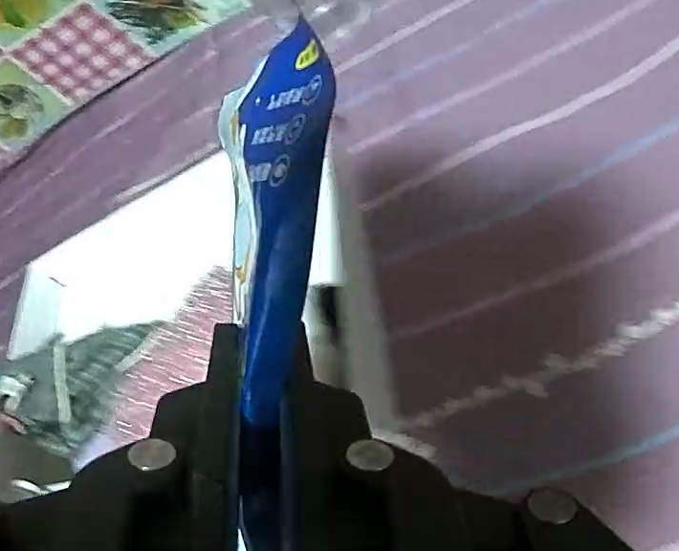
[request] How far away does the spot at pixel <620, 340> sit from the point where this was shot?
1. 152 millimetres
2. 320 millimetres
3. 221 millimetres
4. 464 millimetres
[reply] 3. 221 millimetres
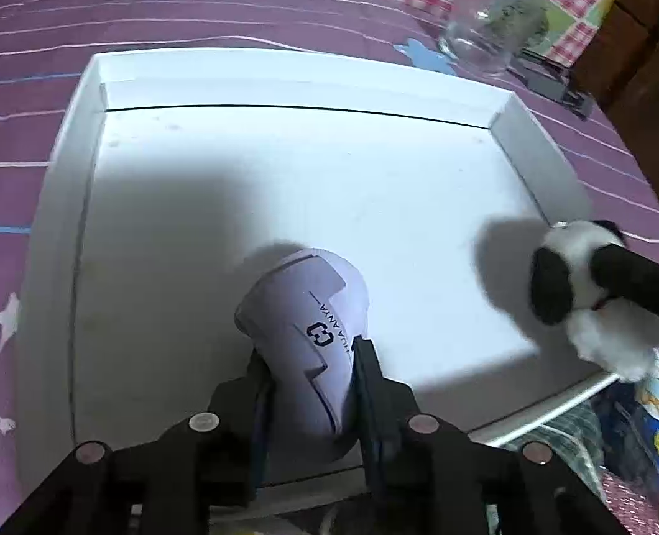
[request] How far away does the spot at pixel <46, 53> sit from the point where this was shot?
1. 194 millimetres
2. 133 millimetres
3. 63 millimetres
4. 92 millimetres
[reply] 1. 194 millimetres
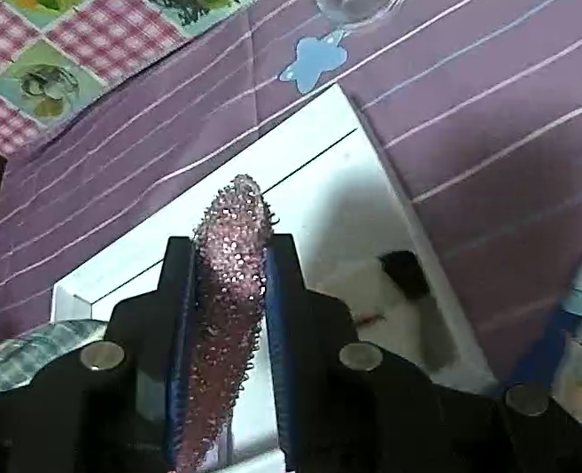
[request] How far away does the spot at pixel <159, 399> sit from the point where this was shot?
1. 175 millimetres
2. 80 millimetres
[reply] 2. 80 millimetres
